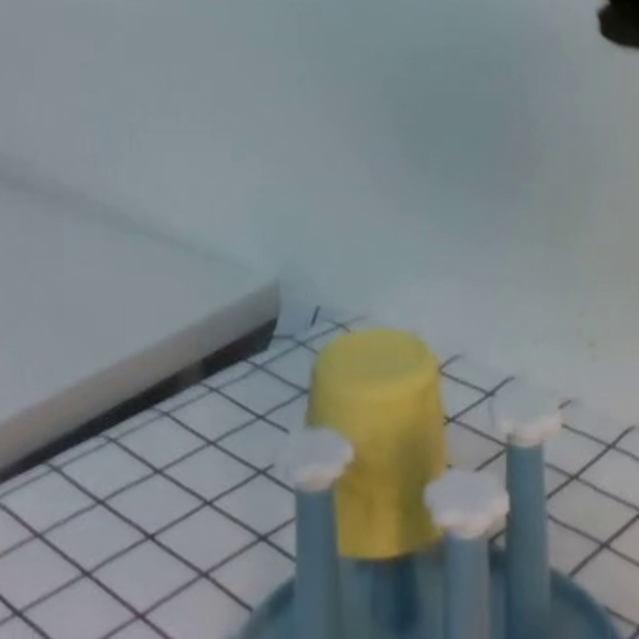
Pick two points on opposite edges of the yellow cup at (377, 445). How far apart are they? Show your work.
Real size ≈ 10.5 cm
Edge pixels: (368, 330), (387, 559)
Size in the image = √((387 - 368)² + (559 - 330)²) = 230 px
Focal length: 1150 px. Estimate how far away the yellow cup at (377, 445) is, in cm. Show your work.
Distance = focal length × real size / size in the image = 1150 × 10.5 / 230 = 52.5 cm
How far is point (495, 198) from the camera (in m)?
0.739
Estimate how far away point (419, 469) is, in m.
0.529
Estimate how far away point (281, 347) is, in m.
0.832
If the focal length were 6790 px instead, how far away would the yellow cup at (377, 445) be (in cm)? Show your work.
Distance = focal length × real size / size in the image = 6790 × 10.5 / 230 = 310.0 cm
